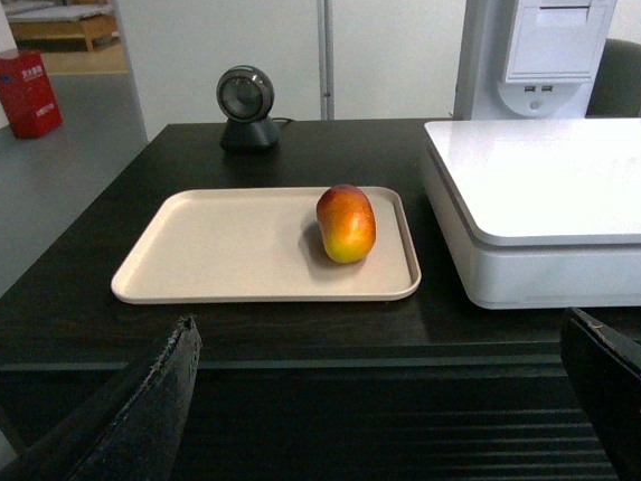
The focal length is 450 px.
- How far are the gripper fingertips from the beige tray?
1. 428 millimetres
2. 274 millimetres
3. 667 millimetres
- 1
- In the approach direction, what's the distance between the fingertips and the mango?
1. 575 millimetres
2. 310 millimetres
- 2
